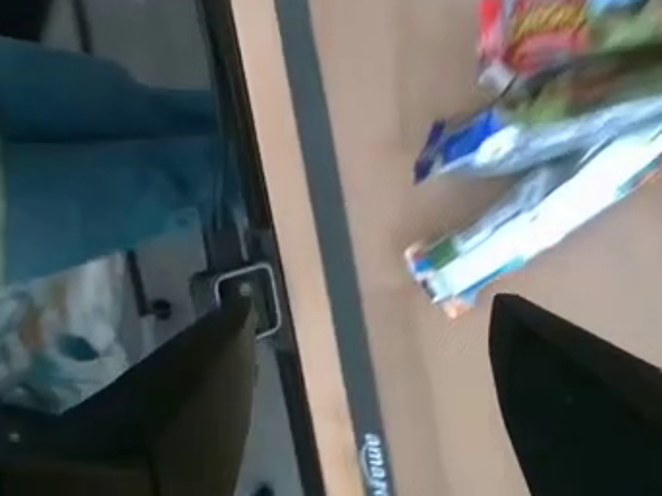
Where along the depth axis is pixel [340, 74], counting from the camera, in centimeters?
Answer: Roughly 32.9cm
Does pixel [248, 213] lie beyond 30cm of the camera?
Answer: Yep
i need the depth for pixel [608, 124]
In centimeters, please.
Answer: Roughly 22.5cm
